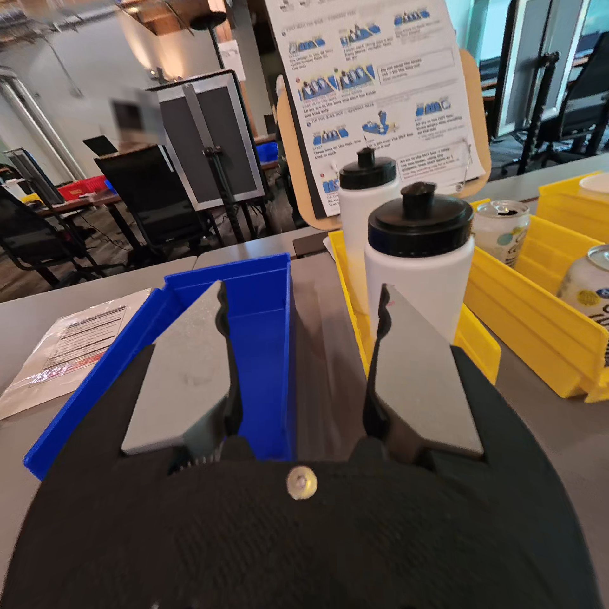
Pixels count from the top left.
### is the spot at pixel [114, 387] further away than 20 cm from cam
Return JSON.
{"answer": false}

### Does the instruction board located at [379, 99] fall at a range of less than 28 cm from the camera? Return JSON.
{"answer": false}

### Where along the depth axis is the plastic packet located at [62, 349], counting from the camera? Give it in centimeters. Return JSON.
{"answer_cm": 49.7}

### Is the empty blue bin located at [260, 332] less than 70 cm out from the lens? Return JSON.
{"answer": true}

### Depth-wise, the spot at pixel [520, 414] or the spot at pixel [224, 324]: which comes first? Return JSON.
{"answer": "spot at pixel [224, 324]"}

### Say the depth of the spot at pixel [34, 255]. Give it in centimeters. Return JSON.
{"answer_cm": 217.0}

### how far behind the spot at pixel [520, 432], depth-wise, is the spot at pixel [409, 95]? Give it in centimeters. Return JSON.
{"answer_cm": 35.6}

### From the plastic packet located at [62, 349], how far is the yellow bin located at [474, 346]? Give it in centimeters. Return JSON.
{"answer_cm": 67.9}

